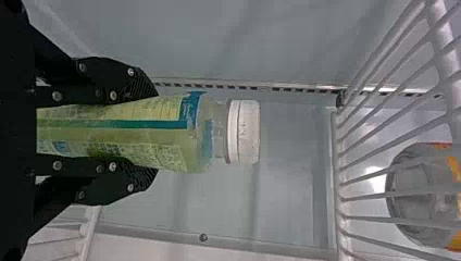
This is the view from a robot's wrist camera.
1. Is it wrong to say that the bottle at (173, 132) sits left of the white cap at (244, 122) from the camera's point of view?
No.
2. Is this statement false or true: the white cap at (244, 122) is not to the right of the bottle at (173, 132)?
False.
